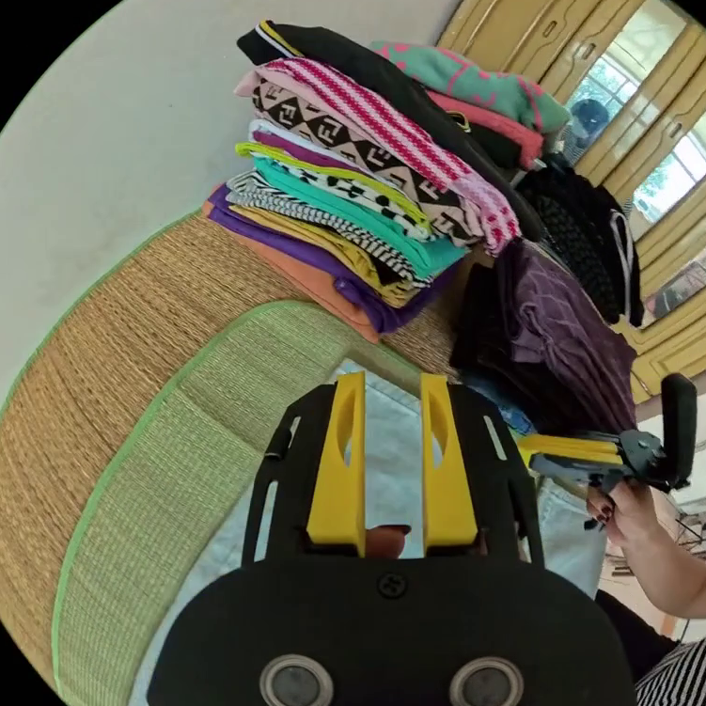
The estimated depth of pixel [333, 246] from the camera is 36.5 centimeters.
The real-world distance between pixel [333, 246] and pixel [211, 358] is approximately 22.8 centimeters.
Pixel [192, 462] is at a depth of 26.3 centimeters.
The distance from the camera to pixel [341, 173] is 31.2 centimeters.
